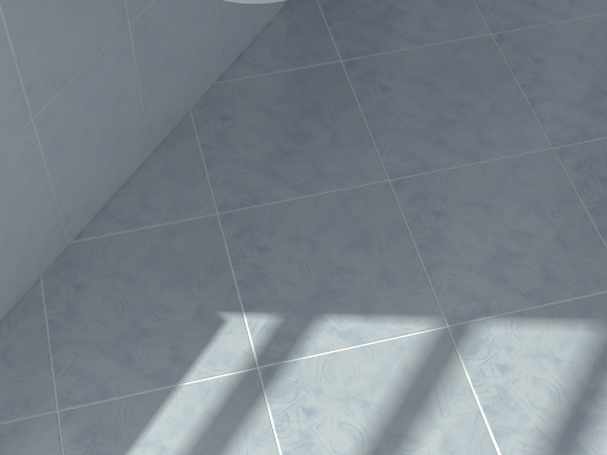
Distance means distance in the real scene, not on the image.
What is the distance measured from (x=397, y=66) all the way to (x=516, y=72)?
0.24 meters

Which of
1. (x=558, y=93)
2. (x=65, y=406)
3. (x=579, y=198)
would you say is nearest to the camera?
(x=65, y=406)

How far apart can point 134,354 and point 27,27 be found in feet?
1.88

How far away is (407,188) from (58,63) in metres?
0.70

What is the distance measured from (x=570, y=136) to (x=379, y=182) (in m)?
0.40

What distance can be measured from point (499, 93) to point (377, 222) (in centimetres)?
42

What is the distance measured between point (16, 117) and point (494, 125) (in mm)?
951

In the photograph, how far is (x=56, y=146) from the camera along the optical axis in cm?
168

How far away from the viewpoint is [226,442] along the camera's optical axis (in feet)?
5.34

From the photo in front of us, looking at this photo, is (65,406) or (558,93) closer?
(65,406)

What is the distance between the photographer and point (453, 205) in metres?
1.92

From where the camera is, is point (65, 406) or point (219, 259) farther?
point (219, 259)

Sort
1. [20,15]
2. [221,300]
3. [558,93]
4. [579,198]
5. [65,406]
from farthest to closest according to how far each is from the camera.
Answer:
[558,93], [579,198], [221,300], [65,406], [20,15]

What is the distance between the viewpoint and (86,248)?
185 cm

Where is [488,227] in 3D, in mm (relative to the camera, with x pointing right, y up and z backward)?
(338, 0, -1890)

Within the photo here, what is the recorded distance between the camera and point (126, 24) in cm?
171

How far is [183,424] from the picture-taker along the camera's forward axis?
1.65 metres

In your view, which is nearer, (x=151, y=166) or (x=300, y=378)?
(x=300, y=378)

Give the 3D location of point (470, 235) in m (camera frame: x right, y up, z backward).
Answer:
(0.30, -0.01, -1.88)

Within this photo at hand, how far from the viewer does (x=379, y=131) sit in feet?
6.66

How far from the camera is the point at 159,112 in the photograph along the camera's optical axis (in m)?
1.95

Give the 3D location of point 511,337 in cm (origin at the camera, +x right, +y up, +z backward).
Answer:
(35, -19, -175)

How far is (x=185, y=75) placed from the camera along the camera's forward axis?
1978mm
